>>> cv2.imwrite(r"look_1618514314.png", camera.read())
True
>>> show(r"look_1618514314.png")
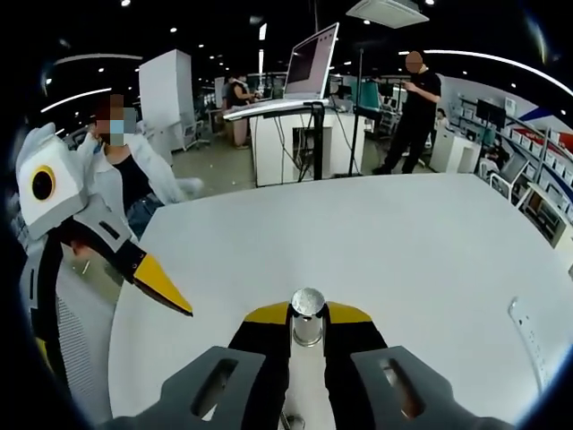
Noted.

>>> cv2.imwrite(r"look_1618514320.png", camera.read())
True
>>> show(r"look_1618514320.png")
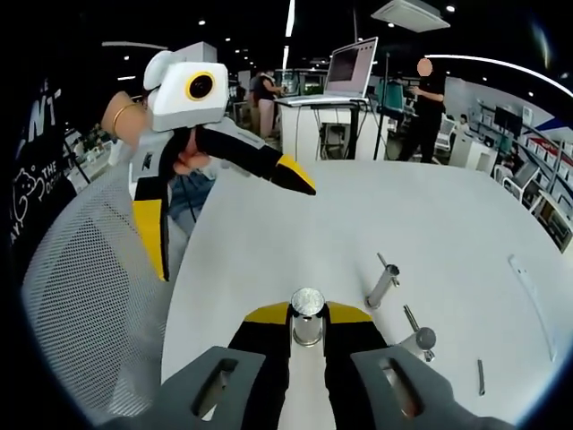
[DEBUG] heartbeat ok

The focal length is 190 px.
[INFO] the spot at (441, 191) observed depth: 15.3 in
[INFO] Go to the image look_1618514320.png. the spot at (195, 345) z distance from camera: 5.5 in
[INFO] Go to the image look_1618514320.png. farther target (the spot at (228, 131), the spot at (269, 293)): the spot at (269, 293)
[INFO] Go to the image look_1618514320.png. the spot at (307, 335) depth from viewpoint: 4.9 in
